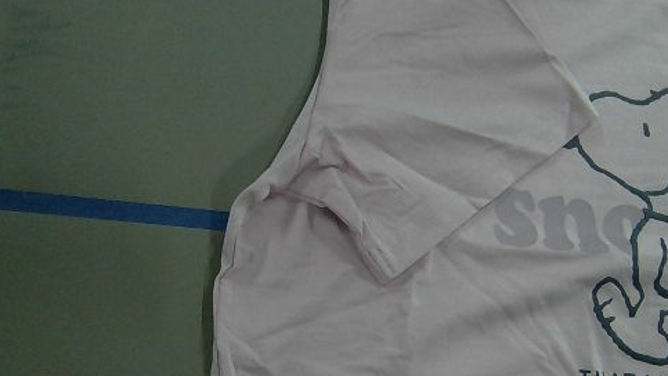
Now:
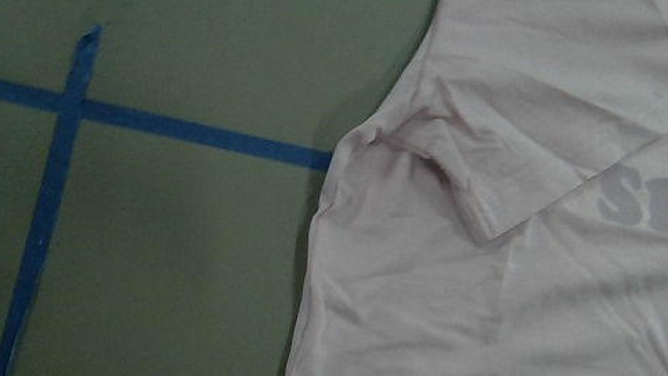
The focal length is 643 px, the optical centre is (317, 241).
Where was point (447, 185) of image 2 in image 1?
[346, 230]
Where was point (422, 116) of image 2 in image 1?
[314, 167]
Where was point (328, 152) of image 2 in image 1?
[226, 213]
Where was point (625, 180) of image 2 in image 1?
[519, 203]
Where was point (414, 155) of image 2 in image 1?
[310, 205]
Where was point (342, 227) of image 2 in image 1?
[245, 285]
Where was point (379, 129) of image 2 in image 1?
[271, 185]
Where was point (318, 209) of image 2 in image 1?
[220, 270]
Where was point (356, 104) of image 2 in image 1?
[248, 162]
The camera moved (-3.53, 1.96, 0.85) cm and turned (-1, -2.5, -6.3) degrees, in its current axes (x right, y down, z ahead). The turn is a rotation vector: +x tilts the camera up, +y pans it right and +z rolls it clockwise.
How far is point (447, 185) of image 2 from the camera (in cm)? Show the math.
Match in image 1: (346, 230)
Lens distortion: small
With the camera's turn undone = (346, 230) rotated by (1, 2.5, 6.3) degrees = (376, 224)
Shift in x = 376 - 447 = -71 px
Pixels from centre = 376 - 317 = 59 px
Depth = (focal length * move right - pixels from centre * move ahead) / shift = (643 * (-3.53) - 59 * 0.85) / (-71) = (-2269.79 - 50.15) / (-71) = -2319.94 / (-71) = 32.7 cm
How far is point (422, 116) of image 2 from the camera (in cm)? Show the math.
Match in image 1: (314, 167)
Lens distortion: small
With the camera's turn undone = (314, 167) rotated by (1, 2.5, 6.3) degrees = (351, 157)
Shift in x = 351 - 422 = -71 px
Pixels from centre = 351 - 317 = 34 px
Depth = (focal length * move right - pixels from centre * move ahead) / shift = (643 * (-3.53) - 34 * 0.85) / (-71) = (-2269.79 - 28.9) / (-71) = -2298.69 / (-71) = 32.4 cm
